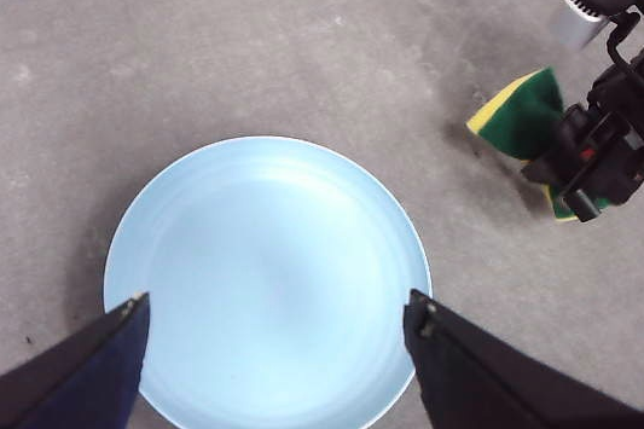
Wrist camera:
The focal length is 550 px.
lateral offset of the sponge from the gripper fingers? Reply in plain English. Best guess: 16.5 cm right.
Suppose you drive the end effector forward by 10 cm. Would you still come up short of the sponge? Yes.
Tool tip moves 40 cm along its heading. Still short of the plate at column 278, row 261 afterwards? No.
